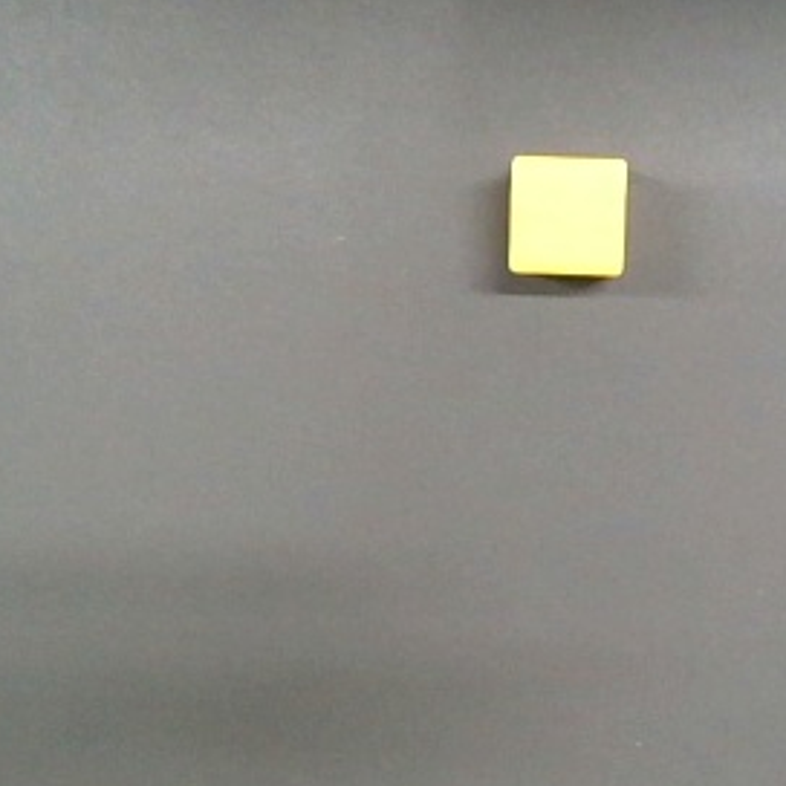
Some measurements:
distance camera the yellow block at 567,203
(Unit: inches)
I'd estimate 18.9in.
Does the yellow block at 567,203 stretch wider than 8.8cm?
no
